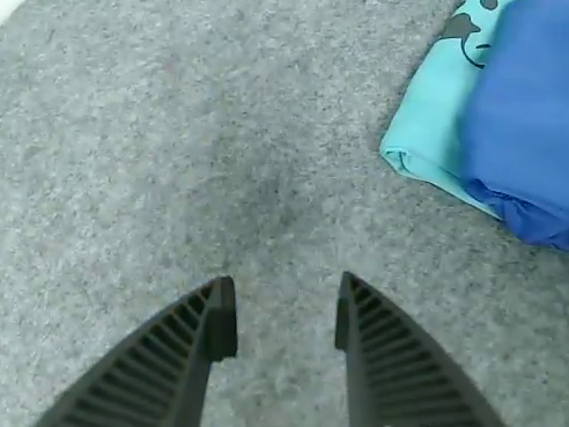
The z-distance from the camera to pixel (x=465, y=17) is 32.1 cm.
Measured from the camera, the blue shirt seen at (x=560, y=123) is 25.0 cm away.
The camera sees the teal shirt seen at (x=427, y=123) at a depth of 28.1 cm.
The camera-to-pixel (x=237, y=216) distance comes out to 30.9 cm.
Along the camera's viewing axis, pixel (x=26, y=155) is 33.5 cm out.
